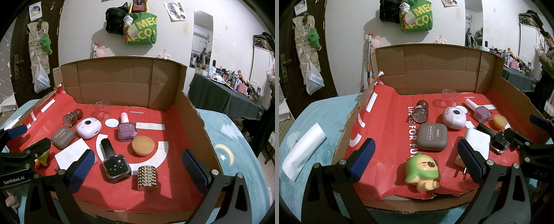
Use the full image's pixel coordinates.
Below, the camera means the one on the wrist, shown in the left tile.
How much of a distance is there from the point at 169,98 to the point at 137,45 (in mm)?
1024

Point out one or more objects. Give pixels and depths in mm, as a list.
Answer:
- lilac nail-polish bottle (126, 130): 192 mm
- studded gold cylinder (147, 178): 115 mm
- black nail-polish bottle (114, 161): 135 mm
- orange puck (143, 145): 167 mm

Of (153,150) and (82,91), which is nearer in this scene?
(153,150)

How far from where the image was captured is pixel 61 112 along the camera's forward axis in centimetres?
23.8

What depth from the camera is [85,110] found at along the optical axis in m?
0.271

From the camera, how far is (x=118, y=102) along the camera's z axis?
0.957ft

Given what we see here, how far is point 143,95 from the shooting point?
0.273m

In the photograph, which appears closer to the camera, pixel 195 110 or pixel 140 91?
pixel 195 110

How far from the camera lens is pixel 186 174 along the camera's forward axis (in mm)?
133

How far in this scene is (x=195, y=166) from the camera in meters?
0.073

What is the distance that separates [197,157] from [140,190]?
9.2 cm

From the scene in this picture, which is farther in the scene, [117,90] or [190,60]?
[190,60]

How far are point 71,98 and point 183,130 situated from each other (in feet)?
1.074

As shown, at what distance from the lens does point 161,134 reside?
0.215 m

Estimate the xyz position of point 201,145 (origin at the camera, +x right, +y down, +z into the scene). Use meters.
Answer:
(0.086, 0.035, 0.121)

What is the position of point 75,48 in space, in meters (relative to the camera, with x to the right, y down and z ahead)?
(-0.786, -0.906, 0.934)

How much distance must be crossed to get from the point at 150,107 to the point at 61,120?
24.9 centimetres

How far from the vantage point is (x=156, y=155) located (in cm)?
17.1
